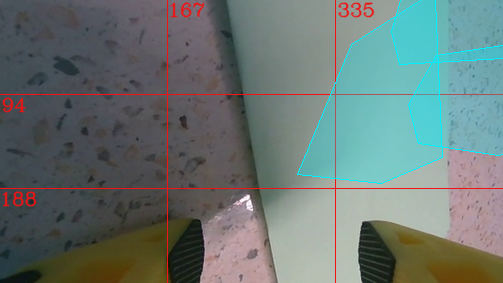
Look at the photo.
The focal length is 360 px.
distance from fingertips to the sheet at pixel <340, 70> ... 6 cm
